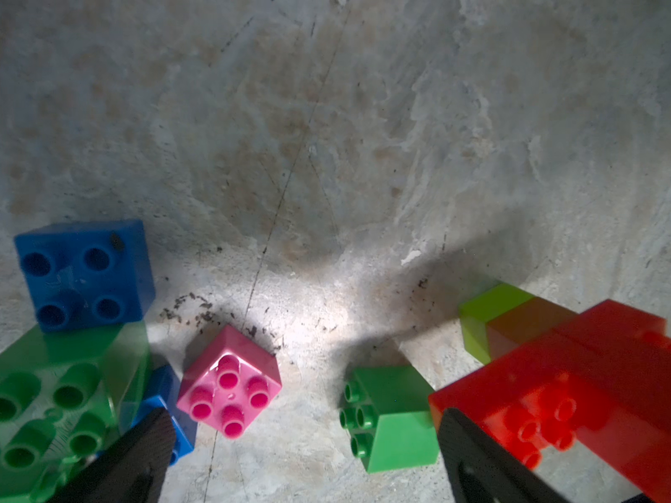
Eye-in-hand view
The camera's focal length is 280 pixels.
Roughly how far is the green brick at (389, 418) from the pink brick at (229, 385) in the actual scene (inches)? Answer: 2.9 in
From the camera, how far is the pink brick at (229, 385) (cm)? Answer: 11.3 cm
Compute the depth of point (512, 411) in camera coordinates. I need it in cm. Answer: 11.2 cm
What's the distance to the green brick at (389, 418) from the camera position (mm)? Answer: 133 mm
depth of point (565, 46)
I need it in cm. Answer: 15.1 cm
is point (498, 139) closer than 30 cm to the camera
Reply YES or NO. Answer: YES
